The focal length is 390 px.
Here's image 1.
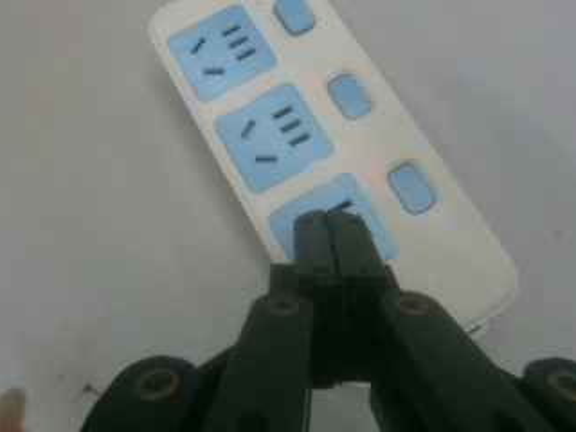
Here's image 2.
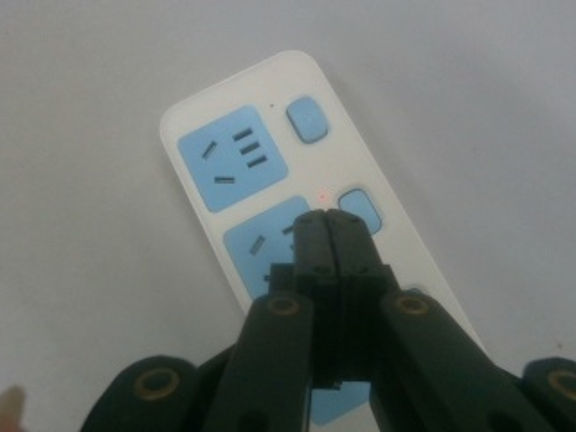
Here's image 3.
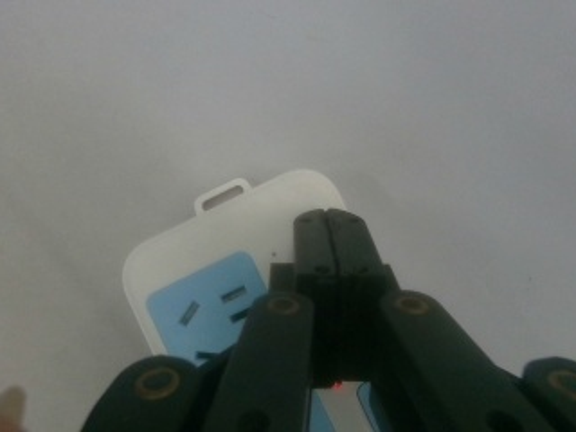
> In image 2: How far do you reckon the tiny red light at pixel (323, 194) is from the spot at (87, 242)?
Around 0.111 metres, point to point.
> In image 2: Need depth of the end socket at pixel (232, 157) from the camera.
Depth: 0.153 metres.
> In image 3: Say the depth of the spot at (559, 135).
Looks like 0.142 metres.
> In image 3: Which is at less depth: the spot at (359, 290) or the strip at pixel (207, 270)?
The spot at (359, 290) is nearer the lens.
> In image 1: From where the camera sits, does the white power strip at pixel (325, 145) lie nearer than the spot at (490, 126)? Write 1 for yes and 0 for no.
1
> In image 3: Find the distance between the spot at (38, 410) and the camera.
About 0.146 metres.
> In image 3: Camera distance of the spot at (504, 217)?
Estimated at 0.142 metres.
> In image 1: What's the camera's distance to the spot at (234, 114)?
Around 0.147 metres.
